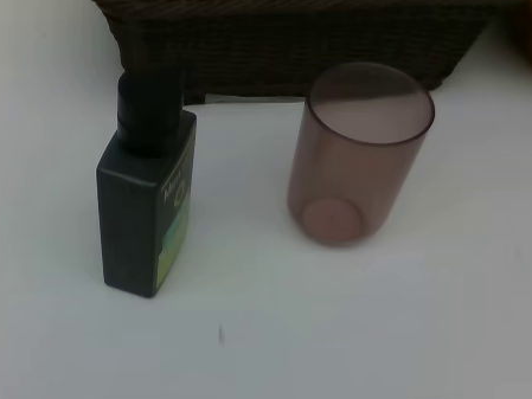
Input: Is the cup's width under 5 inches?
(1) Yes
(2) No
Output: 1
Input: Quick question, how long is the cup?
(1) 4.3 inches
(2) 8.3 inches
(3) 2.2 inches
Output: 1
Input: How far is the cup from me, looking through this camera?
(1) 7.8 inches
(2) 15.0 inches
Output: 2
